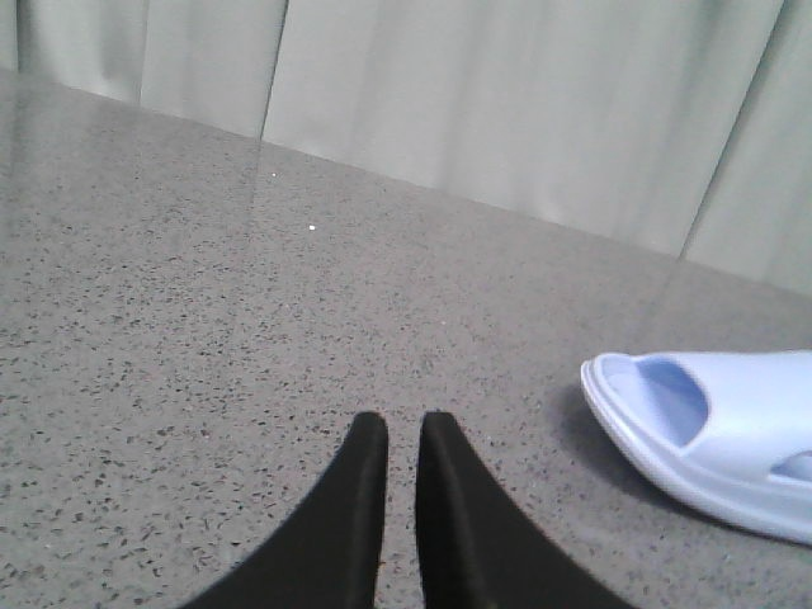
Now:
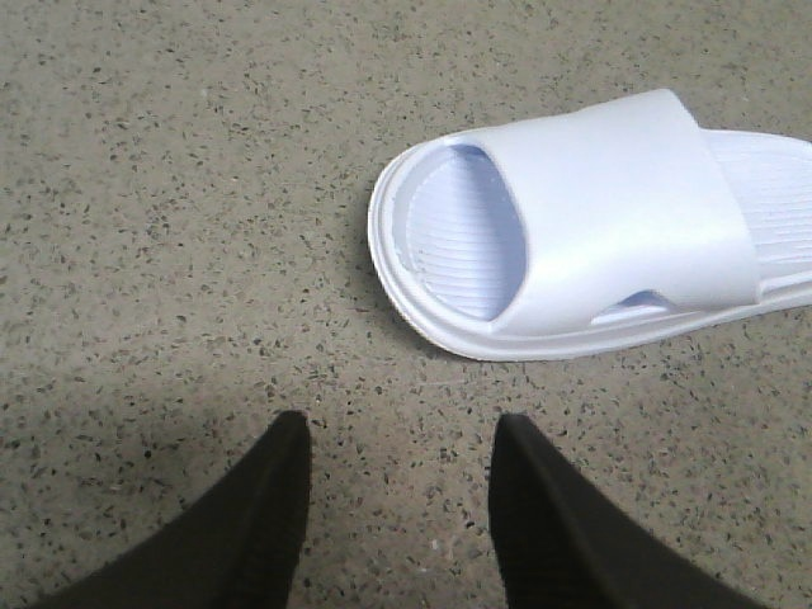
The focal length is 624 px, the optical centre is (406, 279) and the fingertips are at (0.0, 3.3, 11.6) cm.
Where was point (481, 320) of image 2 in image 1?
[672, 444]
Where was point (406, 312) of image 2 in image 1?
[613, 421]
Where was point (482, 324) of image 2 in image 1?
[674, 446]
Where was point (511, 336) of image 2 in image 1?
[699, 467]
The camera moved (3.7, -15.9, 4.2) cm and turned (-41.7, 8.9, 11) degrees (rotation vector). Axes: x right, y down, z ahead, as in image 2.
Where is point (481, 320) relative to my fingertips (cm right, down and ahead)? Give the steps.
In image 1: (672, 444)
Lens distortion: small
Without the rotation = (672, 444) rotated by (41.7, -8.9, -11) degrees = (563, -82)
Disparity in y = -82 - 320 = -402 px
Pixels from centre = -82 - 279 = -361 px
Depth = (focal length * move down - pixels from centre * move ahead) / disparity = (624 * (-15.9) - (-361) * 4.2) / (-402) = (-9921.6 - (-1516.2)) / (-402) = -8405.4 / (-402) = 20.9 cm
Right of the camera = (x - centre x) * depth / focal length = (481 - 406) * 20.9 / 624 = 2.5 cm
Down from the camera = (y - centre y) * depth / focal length = (320 - 279) * 20.9 / 624 = 1.4 cm
From the fingertips = (right, down, depth) - fingertips = (2.5, 1.4, 20.9) - (0.0, 3.3, 11.6) = (2.5, -1.9, 9.3) cm
Is that point where the fingertips would close? no
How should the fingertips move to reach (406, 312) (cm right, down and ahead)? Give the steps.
In image 1: (613, 421)
Lens distortion: small
Without the rotation = (613, 421) rotated by (41.7, -8.9, -11) degrees = (503, -99)
Disparity in y = -99 - 312 = -411 px
Pixels from centre = -99 - 279 = -378 px
Depth = (focal length * move down - pixels from centre * move ahead) / disparity = (624 * (-15.9) - (-378) * 4.2) / (-411) = (-9921.6 - (-1587.6)) / (-411) = -8334 / (-411) = 20.3 cm
Right of the camera = (x - centre x) * depth / focal length = (406 - 406) * 20.3 / 624 = 0.0 cm
Down from the camera = (y - centre y) * depth / focal length = (312 - 279) * 20.3 / 624 = 1.1 cm
From the fingertips = (right, down, depth) - fingertips = (0.0, 1.1, 20.3) - (0.0, 3.3, 11.6) = (0.0, -2.2, 8.7) cm
Is that point where the fingertips would close? no
